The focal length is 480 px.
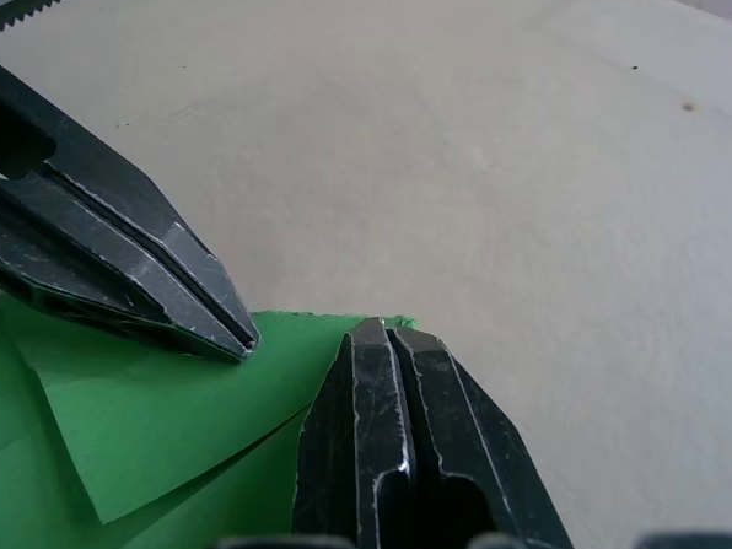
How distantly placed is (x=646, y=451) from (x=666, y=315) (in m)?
0.035

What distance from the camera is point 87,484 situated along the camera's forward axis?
3.25 inches

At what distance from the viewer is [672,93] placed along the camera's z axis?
0.160 metres

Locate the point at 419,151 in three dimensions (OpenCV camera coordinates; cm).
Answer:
(1.6, -3.6, 14.3)

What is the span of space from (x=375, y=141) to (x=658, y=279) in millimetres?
85

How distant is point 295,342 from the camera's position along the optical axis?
10.3cm

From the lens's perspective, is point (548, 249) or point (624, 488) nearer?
point (624, 488)

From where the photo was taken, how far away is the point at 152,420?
0.298 ft

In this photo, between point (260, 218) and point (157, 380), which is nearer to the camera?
point (157, 380)

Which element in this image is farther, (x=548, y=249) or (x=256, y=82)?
(x=256, y=82)

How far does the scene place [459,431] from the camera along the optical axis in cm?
6.4

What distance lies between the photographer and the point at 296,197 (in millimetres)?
133

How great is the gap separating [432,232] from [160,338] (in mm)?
70

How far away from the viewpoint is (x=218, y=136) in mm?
147

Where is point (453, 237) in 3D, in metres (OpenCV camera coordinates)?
(0.023, -0.010, 0.125)

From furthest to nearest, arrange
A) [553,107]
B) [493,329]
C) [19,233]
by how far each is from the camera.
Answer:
[553,107], [493,329], [19,233]

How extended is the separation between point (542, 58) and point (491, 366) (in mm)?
123

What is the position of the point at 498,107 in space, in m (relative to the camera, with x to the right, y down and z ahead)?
(0.042, -0.054, 0.155)

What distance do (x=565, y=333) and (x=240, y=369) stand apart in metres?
0.072

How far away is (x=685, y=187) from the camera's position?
0.135 metres

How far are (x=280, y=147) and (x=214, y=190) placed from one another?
0.080 ft

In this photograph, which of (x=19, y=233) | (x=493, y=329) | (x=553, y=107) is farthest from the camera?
(x=553, y=107)

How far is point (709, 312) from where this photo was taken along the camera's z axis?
0.368 ft
